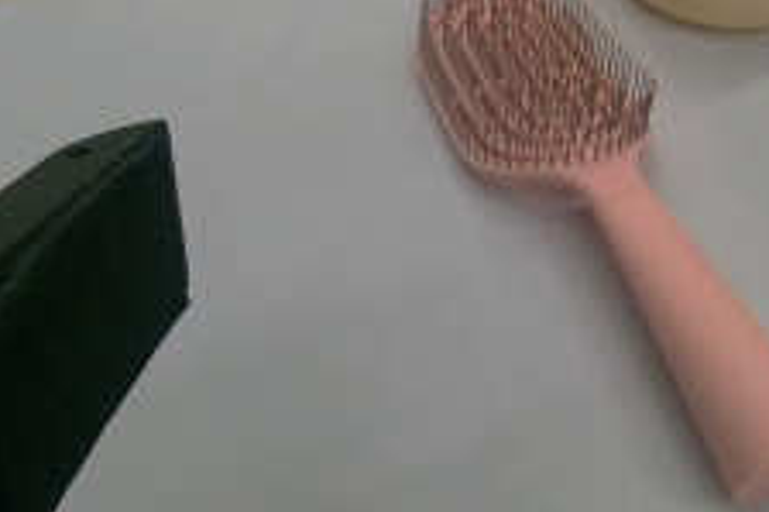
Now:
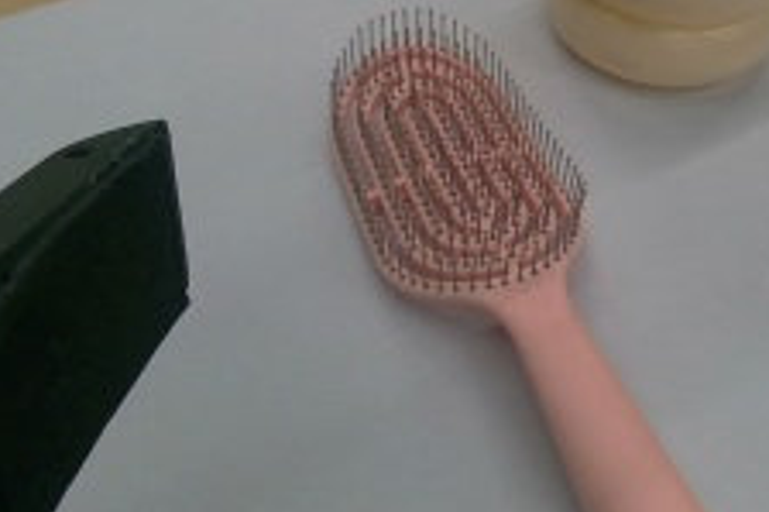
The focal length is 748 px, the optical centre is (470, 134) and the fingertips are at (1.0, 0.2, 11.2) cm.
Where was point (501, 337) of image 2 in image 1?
[578, 216]
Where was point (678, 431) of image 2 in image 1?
[749, 293]
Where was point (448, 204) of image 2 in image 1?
[526, 105]
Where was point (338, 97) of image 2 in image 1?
[425, 23]
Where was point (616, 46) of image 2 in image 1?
out of view
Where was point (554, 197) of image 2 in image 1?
[625, 99]
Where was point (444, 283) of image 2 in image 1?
[525, 163]
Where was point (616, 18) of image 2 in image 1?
out of view
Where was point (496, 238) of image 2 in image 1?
[571, 129]
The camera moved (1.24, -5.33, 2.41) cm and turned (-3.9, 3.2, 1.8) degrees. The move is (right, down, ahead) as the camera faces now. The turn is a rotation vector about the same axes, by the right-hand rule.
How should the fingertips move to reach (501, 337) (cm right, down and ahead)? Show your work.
Same point in image 1: (578, 216)
Lens distortion: small
Without the rotation = (578, 216) rotated by (3.9, -3.2, -1.8) degrees = (537, 162)
Shift in y = 162 - 337 = -175 px
Pixels from centre = 162 - 134 = 28 px
Depth = (focal length * move down - pixels from centre * move ahead) / shift = (748 * (-5.33) - 28 * 2.41) / (-175) = (-3986.84 - 67.48) / (-175) = -4054.32 / (-175) = 23.2 cm
Right of the camera = (x - centre x) * depth / focal length = (501 - 470) * 23.2 / 748 = 1.0 cm
Down from the camera = (y - centre y) * depth / focal length = (337 - 134) * 23.2 / 748 = 6.3 cm
From the fingertips = (right, down, depth) - fingertips = (1.0, 6.3, 23.2) - (1.0, 0.2, 11.2) = (0.0, 6.1, 12.0) cm
If I closed now, would that point be between the fingertips? no
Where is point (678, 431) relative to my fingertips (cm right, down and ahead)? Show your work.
Same point in image 1: (749, 293)
Lens distortion: small
Without the rotation = (749, 293) rotated by (3.9, -3.2, -1.8) degrees = (703, 230)
Shift in y = 230 - 431 = -201 px
Pixels from centre = 230 - 134 = 96 px
Depth = (focal length * move down - pixels from centre * move ahead) / shift = (748 * (-5.33) - 96 * 2.41) / (-201) = (-3986.84 - 231.36) / (-201) = -4218.2 / (-201) = 21.0 cm
Right of the camera = (x - centre x) * depth / focal length = (678 - 470) * 21.0 / 748 = 5.8 cm
Down from the camera = (y - centre y) * depth / focal length = (431 - 134) * 21.0 / 748 = 8.3 cm
From the fingertips = (right, down, depth) - fingertips = (5.8, 8.3, 21.0) - (1.0, 0.2, 11.2) = (4.8, 8.1, 9.8) cm
If I closed now, would that point be between the fingertips? no
